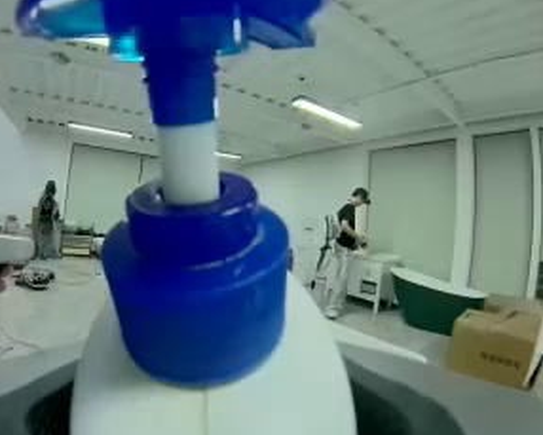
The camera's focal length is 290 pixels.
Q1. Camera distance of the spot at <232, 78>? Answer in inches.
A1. 127.6 in

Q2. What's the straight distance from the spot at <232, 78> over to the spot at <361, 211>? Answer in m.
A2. 3.125 m

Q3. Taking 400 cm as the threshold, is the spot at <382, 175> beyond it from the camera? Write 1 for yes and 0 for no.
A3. 1

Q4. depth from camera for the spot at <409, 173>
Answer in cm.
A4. 442.2 cm

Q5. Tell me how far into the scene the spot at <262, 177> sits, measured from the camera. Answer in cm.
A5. 723.5 cm

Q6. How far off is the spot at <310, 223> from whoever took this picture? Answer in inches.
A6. 231.9 in

